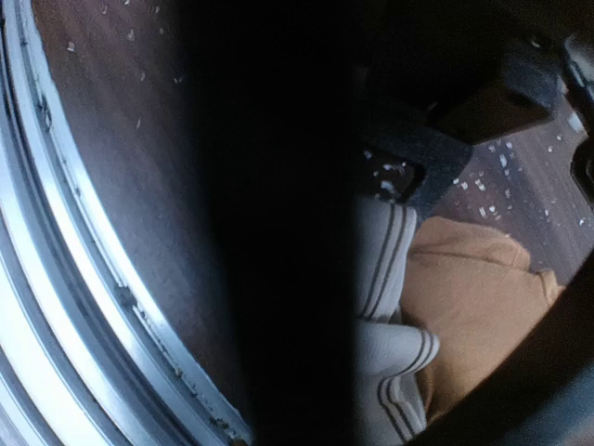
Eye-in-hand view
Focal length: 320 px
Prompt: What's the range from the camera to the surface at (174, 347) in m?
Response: around 0.095 metres

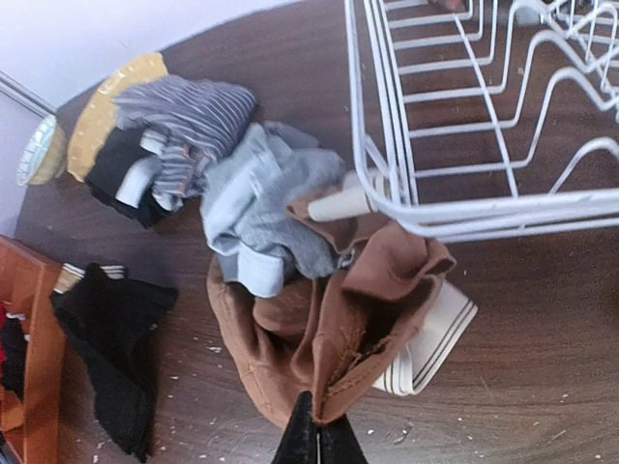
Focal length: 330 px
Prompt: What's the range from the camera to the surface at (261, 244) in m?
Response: around 0.173 metres

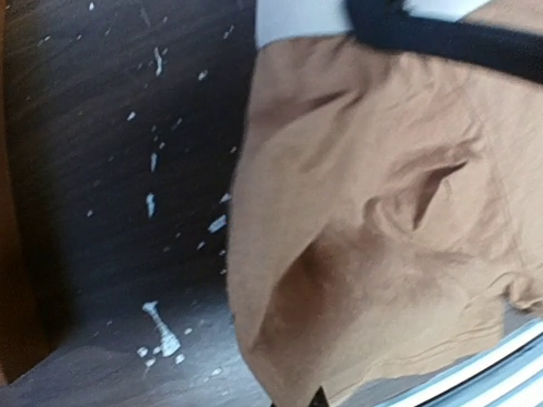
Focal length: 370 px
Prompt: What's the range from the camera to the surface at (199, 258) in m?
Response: around 0.192 metres

